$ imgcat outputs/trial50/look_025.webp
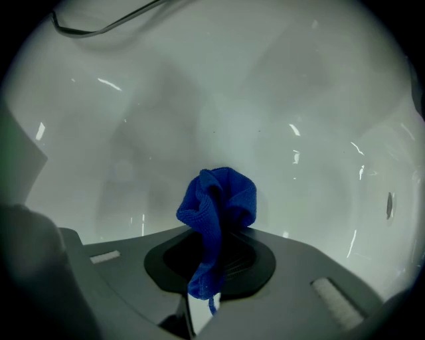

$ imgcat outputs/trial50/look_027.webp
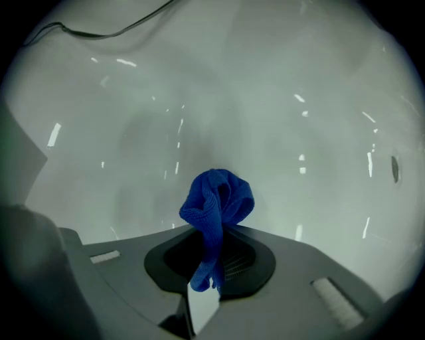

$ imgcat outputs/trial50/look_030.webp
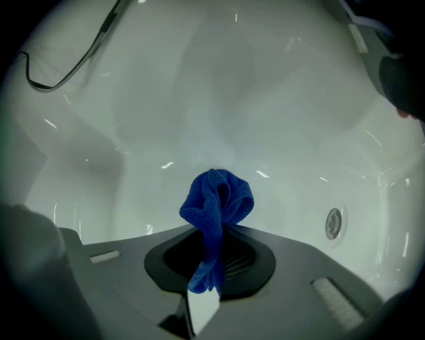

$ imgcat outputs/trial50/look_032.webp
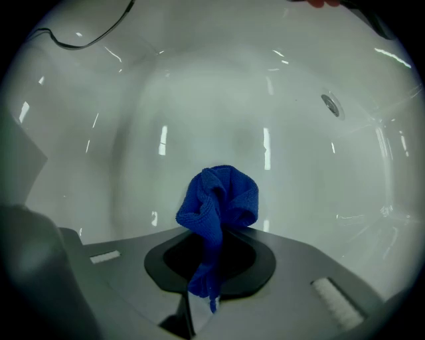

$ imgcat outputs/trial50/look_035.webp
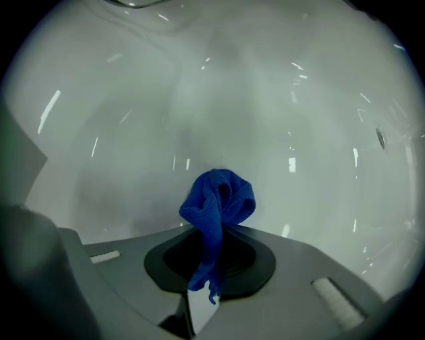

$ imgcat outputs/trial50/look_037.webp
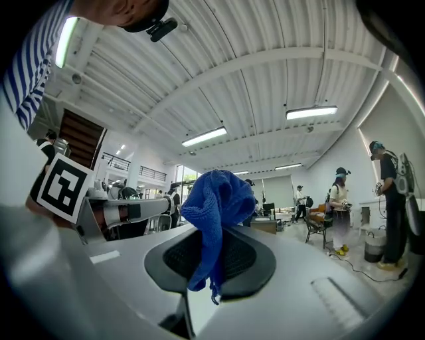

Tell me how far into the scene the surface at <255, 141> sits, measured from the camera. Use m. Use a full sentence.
From the lens, the surface at <255, 141> is about 2.611 m away.
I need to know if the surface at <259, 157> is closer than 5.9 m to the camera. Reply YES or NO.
YES
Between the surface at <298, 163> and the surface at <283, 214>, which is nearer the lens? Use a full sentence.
In the depth comparison of the surface at <283, 214> and the surface at <298, 163>, the closer one is the surface at <298, 163>.
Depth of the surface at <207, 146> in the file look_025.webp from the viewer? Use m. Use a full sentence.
The depth of the surface at <207, 146> in the file look_025.webp is 0.112 m.
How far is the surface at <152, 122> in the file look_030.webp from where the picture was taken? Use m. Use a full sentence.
From the lens, the surface at <152, 122> in the file look_030.webp is about 0.151 m away.
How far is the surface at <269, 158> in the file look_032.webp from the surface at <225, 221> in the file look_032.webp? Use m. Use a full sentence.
The Euclidean distance from the surface at <269, 158> in the file look_032.webp to the surface at <225, 221> in the file look_032.webp measures 0.095 m.
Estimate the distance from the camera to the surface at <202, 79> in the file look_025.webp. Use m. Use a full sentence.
The distance between the lens and the surface at <202, 79> in the file look_025.webp is 0.106 m.
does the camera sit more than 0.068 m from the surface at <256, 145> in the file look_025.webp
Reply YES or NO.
YES
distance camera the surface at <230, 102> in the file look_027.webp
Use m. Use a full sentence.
The z-distance from the camera to the surface at <230, 102> in the file look_027.webp is 0.134 m.
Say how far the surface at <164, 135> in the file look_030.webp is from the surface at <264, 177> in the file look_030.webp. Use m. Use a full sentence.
The surface at <164, 135> in the file look_030.webp and the surface at <264, 177> in the file look_030.webp are 0.171 m apart.
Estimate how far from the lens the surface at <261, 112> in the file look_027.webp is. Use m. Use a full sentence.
The distance from the camera to the surface at <261, 112> in the file look_027.webp is 0.127 m.
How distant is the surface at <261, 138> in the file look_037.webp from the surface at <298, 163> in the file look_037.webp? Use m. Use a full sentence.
The real-world distance between the surface at <298, 163> in the file look_037.webp and the surface at <261, 138> in the file look_037.webp is approximately 2.695 m.
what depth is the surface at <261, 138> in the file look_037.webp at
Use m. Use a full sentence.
The surface at <261, 138> in the file look_037.webp sits 2.543 m from the camera.
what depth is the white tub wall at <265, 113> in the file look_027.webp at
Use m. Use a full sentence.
The white tub wall at <265, 113> in the file look_027.webp has a depth from the camera of 0.125 m.
